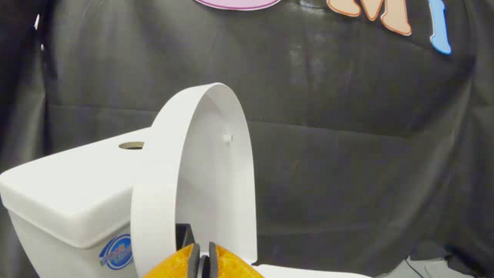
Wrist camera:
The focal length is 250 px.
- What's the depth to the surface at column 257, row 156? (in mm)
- 650 mm
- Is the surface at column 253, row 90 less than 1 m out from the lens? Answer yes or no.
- Yes
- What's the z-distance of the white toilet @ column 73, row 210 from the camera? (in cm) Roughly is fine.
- 12 cm
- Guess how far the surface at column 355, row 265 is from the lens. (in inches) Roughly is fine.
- 31 in
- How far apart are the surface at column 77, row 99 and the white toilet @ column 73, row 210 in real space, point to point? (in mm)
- 495 mm
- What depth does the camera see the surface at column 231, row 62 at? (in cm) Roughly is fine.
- 59 cm
